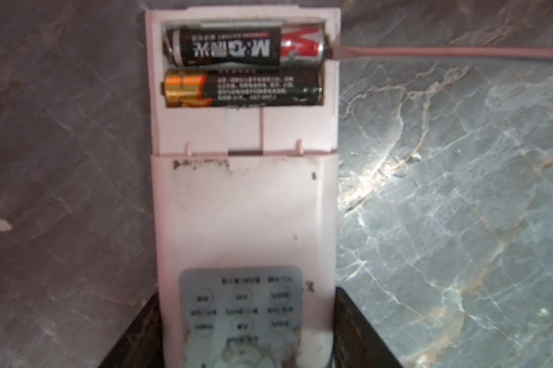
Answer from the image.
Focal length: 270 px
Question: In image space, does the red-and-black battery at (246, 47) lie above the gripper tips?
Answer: yes

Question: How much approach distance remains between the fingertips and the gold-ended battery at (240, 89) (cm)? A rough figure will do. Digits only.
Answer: 1

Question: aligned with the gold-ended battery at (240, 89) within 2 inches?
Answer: no

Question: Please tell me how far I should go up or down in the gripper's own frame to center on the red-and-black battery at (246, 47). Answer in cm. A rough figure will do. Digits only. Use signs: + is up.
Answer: 8

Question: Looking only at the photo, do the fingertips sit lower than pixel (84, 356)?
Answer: no

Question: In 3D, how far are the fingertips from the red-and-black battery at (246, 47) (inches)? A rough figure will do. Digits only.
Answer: 3

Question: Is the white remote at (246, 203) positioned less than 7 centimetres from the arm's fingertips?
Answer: yes

